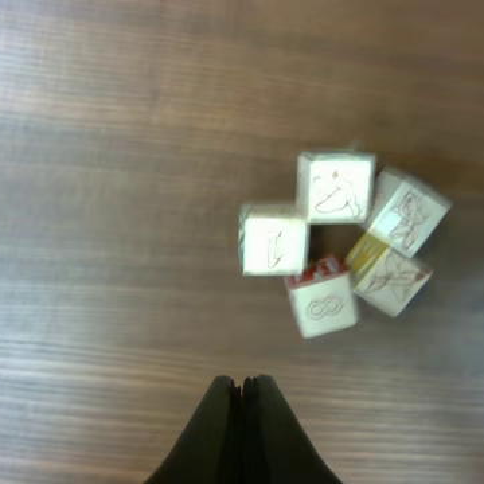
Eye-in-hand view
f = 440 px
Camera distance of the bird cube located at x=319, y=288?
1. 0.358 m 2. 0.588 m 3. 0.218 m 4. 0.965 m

3.

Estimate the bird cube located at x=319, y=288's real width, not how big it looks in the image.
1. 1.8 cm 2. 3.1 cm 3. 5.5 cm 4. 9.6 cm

2.

